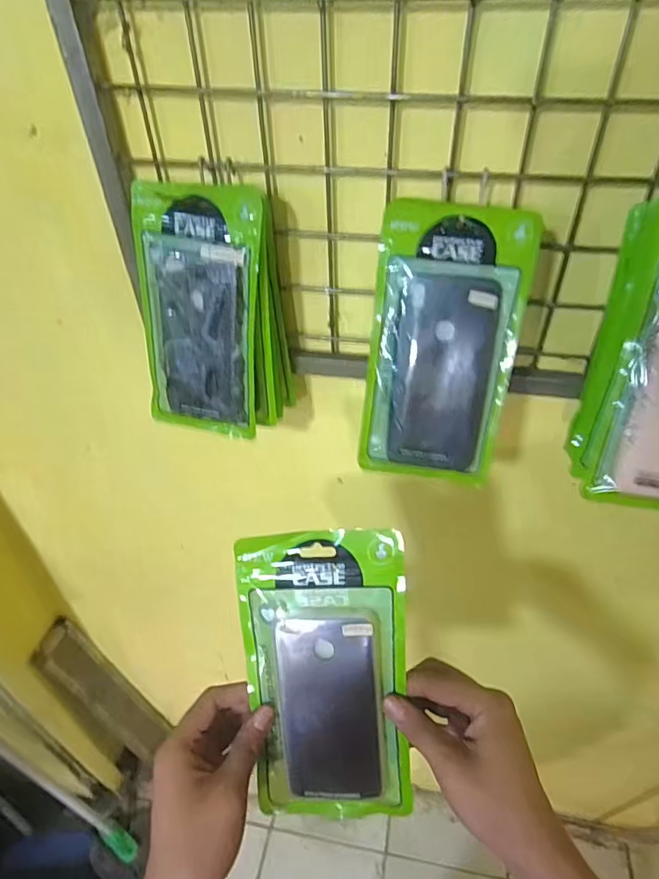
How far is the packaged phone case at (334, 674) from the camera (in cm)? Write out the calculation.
Opposite edges: (317, 531), (332, 818)
Real span ~ 19.9 cm
Apparent span = sqrt((332 - 317)**2 + (818 - 531)**2) = 287 px
Focal length ~ 510 px
Depth = focal length * real span / apparent span = 510 * 19.9 / 287 = 35.4 cm
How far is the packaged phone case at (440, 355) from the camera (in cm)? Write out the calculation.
Opposite edges: (464, 204), (438, 475)
Real span ~ 22.0 cm
Apparent span = sqrt((464 - 438)**2 + (475 - 204)**2) = 272 px
Depth = focal length * real span / apparent span = 510 * 22.0 / 272 = 41.2 cm
